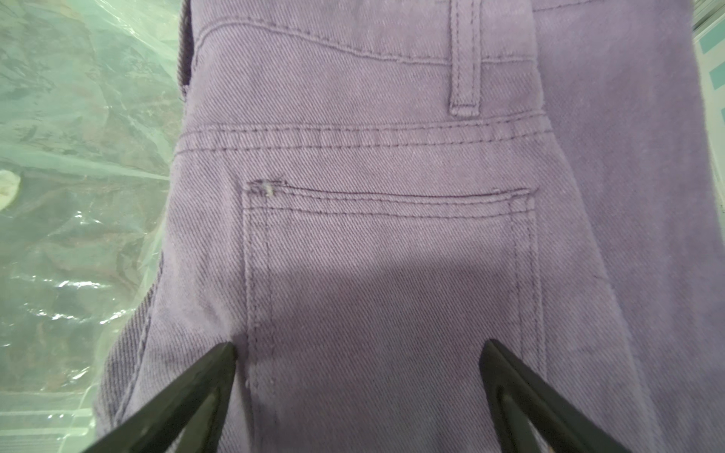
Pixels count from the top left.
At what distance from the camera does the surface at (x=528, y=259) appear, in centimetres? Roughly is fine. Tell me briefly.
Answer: The surface at (x=528, y=259) is at a depth of 11 centimetres.
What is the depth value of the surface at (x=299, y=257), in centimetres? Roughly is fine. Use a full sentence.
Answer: From where the picture was taken, the surface at (x=299, y=257) is about 10 centimetres away.
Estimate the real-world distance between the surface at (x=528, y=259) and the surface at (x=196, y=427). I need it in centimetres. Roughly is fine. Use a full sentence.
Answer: The actual distance between the surface at (x=528, y=259) and the surface at (x=196, y=427) is close to 14 centimetres.
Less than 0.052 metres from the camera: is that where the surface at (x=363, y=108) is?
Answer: No
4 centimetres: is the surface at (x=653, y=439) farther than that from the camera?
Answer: Yes
